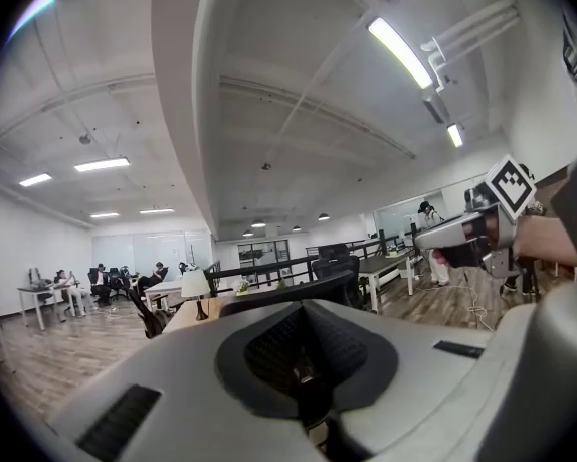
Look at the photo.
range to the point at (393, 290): 249.1 cm
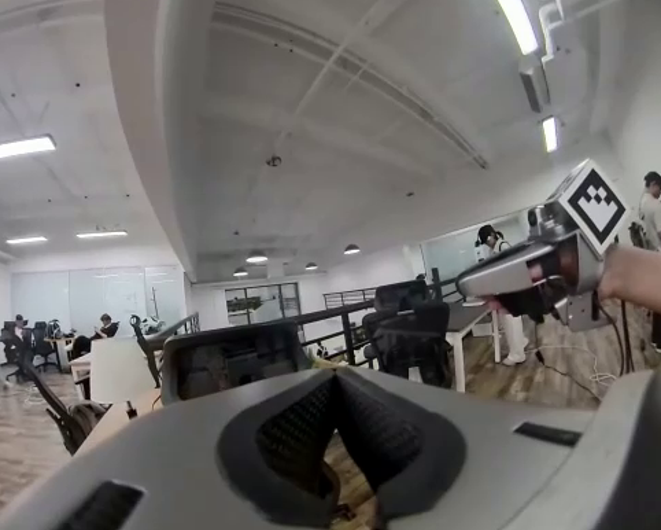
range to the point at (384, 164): 390.1 cm
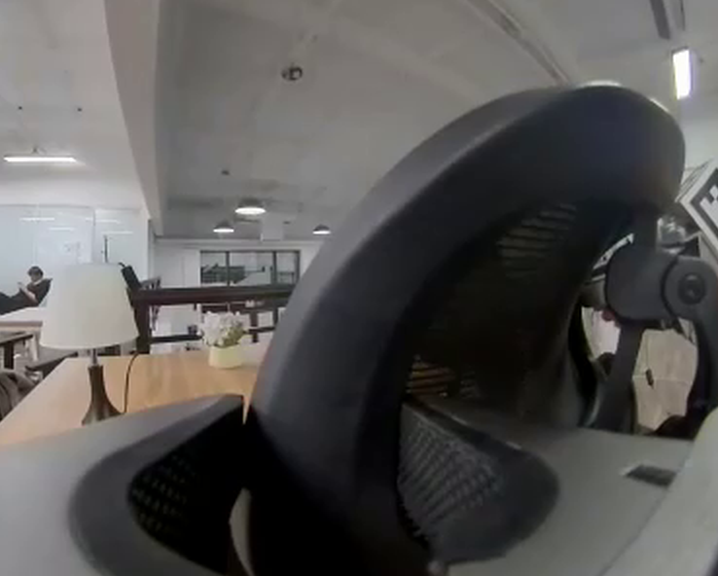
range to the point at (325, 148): 489.0 cm
